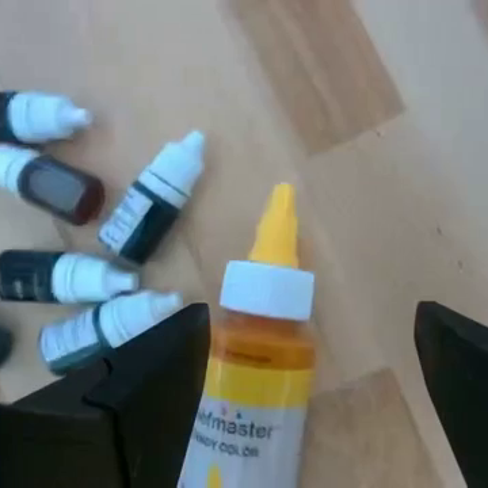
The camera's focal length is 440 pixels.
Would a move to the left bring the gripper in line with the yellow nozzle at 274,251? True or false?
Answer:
True
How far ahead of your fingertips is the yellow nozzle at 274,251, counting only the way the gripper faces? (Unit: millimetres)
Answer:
29
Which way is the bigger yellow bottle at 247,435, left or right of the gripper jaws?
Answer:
left
